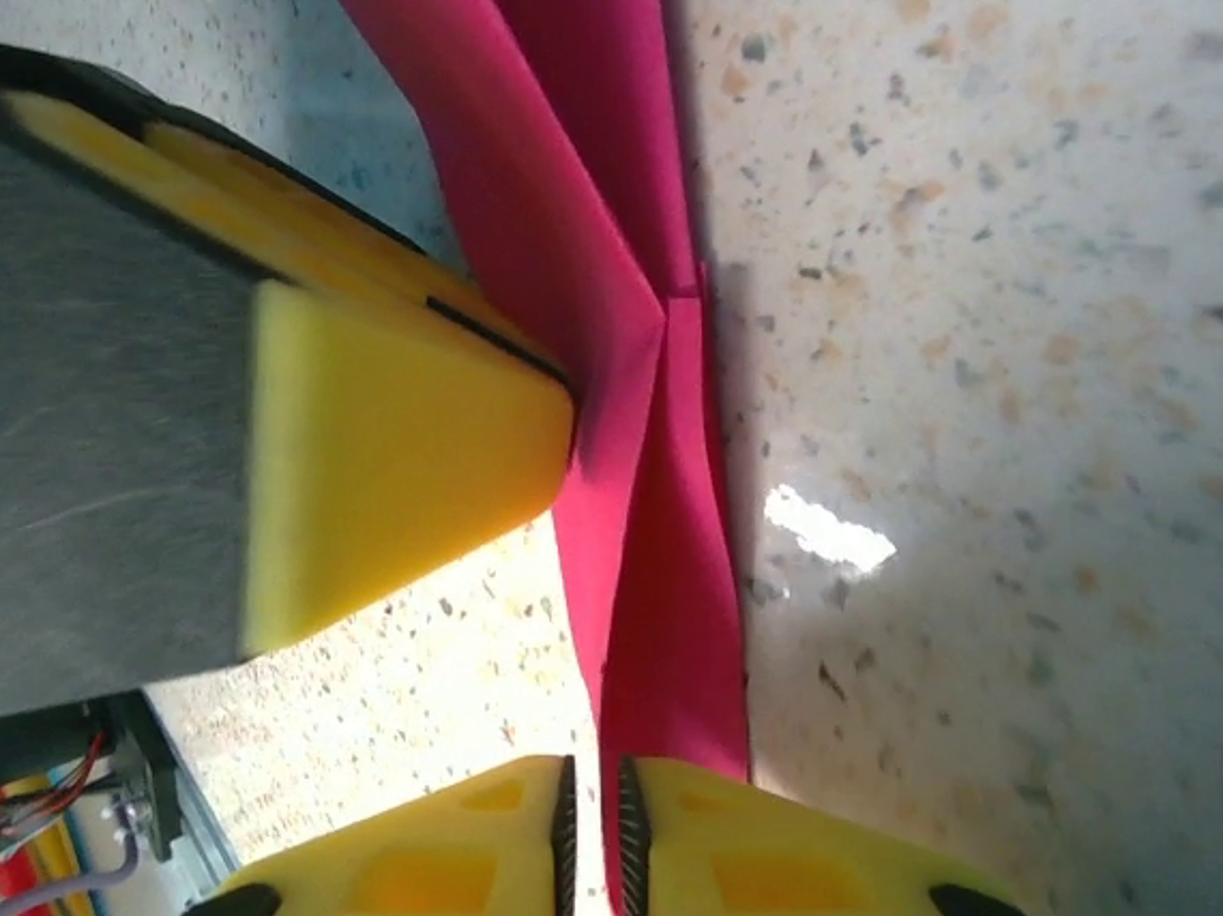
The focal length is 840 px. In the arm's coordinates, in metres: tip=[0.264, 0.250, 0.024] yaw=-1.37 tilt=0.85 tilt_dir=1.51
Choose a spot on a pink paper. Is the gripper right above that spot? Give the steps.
Pink paper: at (548, 99)
Going straight down, the gripper lands at: (672, 755)
Offset right in the picture ≈ -0.022 m
Offset up in the picture ≈ 0.075 m
Picture right, in the arm's axes = (cos(yaw), sin(yaw)) = (cos(-1.37), sin(-1.37)) = (0.199, -0.980)
Picture up, in the arm's axes = (-sin(yaw), cos(yaw)) = (0.980, 0.199)
Move = offset right × picture right + offset up × picture up = -0.022 × (0.199, -0.980) + 0.075 × (0.980, 0.199) = (0.069, 0.036) m
New position = tip + move = (0.264, 0.250) + (0.069, 0.036) = (0.333, 0.286) m
Distance to move = √(0.069² + 0.036²) = 0.078 m
Lined up (within 0.02 m)? 0.078 ≥ 0.02, so no
